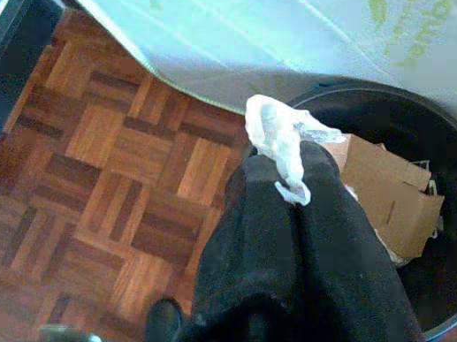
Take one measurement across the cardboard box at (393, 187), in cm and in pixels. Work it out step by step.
Actual size: about 16.0 cm
Opposite edges: (362, 138), (426, 239)
Size in the image = sqrt((426 - 362)^2 + (239 - 138)^2) = 120 px
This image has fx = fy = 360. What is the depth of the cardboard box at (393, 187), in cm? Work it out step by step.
Depth = focal length * actual size / size in the image = 360 * 16.0 / 120 = 48.0 cm
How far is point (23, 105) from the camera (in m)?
0.816
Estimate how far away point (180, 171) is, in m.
0.752
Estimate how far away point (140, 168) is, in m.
0.761
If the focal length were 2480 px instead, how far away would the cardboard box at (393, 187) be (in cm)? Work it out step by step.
Depth = focal length * actual size / size in the image = 2480 * 16.0 / 120 = 330.7 cm
